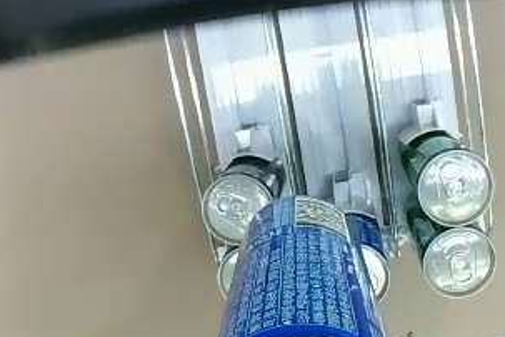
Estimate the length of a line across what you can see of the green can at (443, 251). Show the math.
True span ≈ 4.1 cm
Opposite edges: (428, 281), (455, 228)
Apparent span = √((455 − 428)² + (281 − 228)²) = 59 px
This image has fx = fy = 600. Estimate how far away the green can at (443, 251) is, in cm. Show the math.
Distance = focal length × true span ÷ apparent span = 600 × 4.1 ÷ 59 = 41.7 cm
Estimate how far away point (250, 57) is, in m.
0.506
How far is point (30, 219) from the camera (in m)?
0.584
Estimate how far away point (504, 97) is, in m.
0.497
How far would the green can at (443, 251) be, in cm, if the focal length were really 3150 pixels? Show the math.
Distance = focal length × true span ÷ apparent span = 3150 × 4.1 ÷ 59 = 218.9 cm
